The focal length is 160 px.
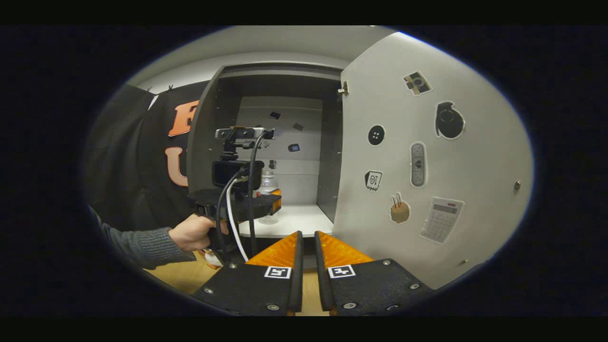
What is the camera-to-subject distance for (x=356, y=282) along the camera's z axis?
5.2 centimetres

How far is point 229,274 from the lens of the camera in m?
0.056

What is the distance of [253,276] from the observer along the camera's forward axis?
0.059 meters

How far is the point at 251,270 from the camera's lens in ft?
0.211

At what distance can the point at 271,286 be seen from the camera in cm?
5.3

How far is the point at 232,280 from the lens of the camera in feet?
0.169

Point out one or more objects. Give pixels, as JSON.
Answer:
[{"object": "open cabinet door", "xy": [427, 156]}]
